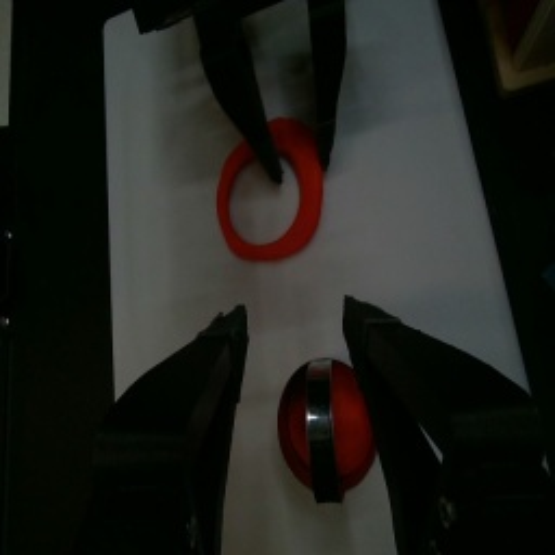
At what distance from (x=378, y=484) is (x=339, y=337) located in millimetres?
66

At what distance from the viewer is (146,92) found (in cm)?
27.4

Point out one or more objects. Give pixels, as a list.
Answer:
- cutter (326, 419)

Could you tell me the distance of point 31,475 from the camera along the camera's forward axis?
0.803 feet

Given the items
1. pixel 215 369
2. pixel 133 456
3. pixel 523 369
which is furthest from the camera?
pixel 523 369

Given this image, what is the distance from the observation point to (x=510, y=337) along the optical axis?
7.51 inches

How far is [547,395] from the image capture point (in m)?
0.184

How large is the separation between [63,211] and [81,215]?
0.059 ft

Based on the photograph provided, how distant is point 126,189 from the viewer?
26.4cm

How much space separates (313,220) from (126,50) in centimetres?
20.1

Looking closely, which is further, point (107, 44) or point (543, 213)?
point (107, 44)

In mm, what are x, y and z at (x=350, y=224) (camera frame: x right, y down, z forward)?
(48, -26, 220)

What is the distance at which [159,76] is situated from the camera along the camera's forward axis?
0.274 meters

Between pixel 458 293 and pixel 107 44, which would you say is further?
pixel 107 44

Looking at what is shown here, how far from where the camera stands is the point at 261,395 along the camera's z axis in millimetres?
216

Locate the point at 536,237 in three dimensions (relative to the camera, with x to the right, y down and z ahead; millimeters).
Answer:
(153, -18, 197)

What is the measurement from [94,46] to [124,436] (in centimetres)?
31.3

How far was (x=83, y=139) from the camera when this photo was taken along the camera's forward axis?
0.282 meters
